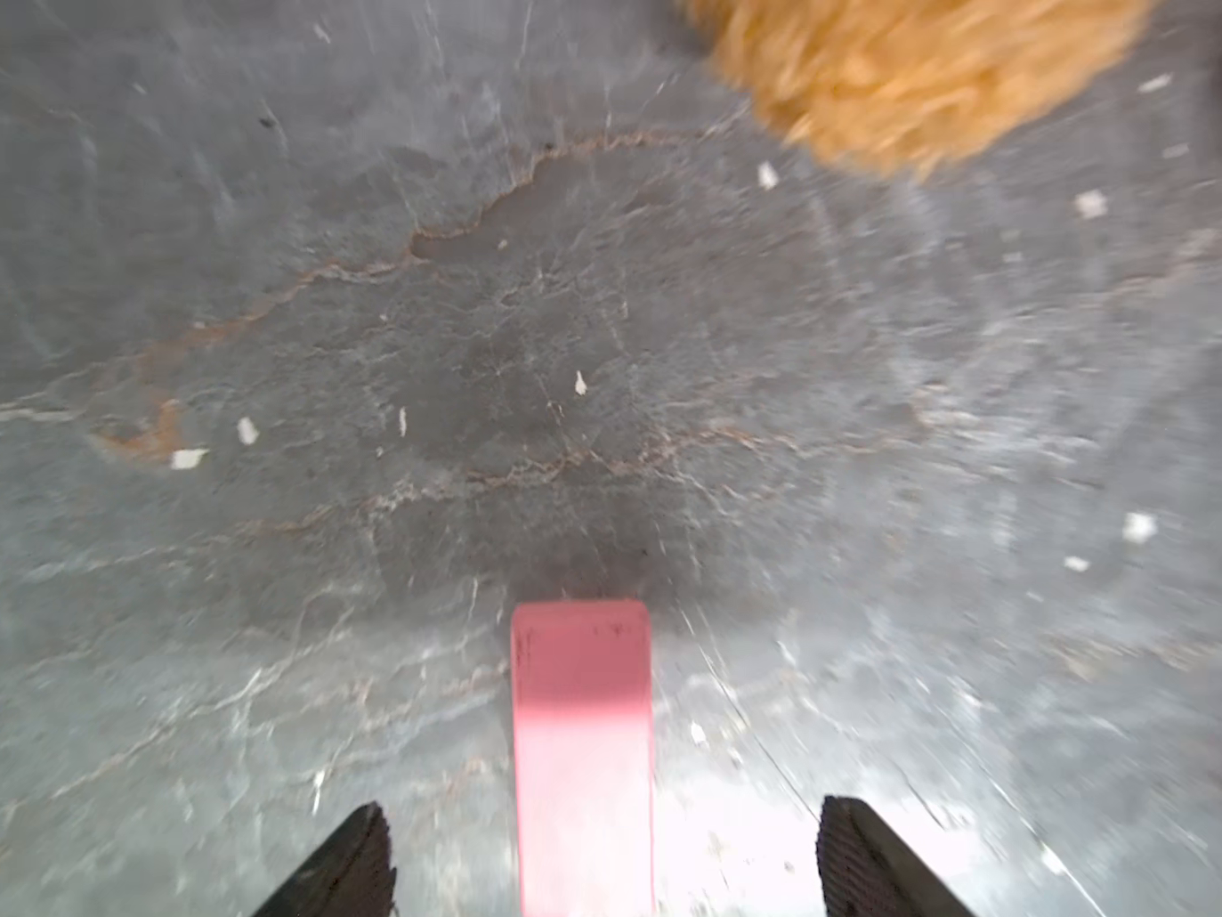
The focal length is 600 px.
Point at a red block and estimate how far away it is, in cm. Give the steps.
Location: (583, 643)
Endpoints: (515, 763), (652, 759)
Size in the image = sqrt((652 - 515)^2 + (763 - 759)^2) = 137 px
True size ≈ 2.8 cm
Depth = focal length * true size / size in the image = 600 * 2.8 / 137 = 12.3 cm
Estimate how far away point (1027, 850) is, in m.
0.142
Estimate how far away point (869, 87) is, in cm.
7.8
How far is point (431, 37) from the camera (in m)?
0.122
